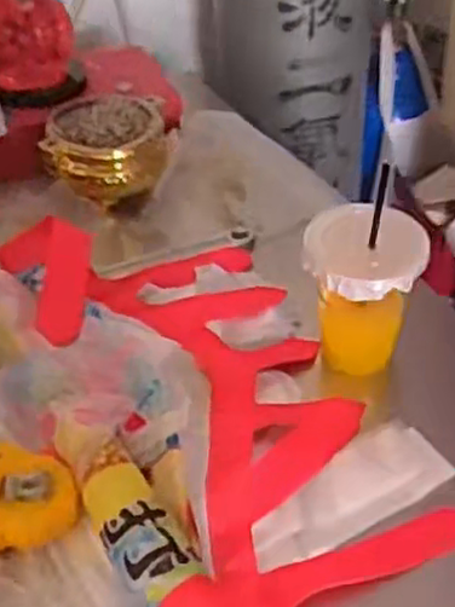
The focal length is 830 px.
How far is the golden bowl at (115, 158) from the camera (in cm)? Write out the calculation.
Endpoints: (38, 147), (172, 147)
Actual size ≈ 14.0 cm
Size in pixels = 172 - 38 = 134 px
Depth = focal length * actual size / size in pixels = 830 * 14.0 / 134 = 86.7 cm
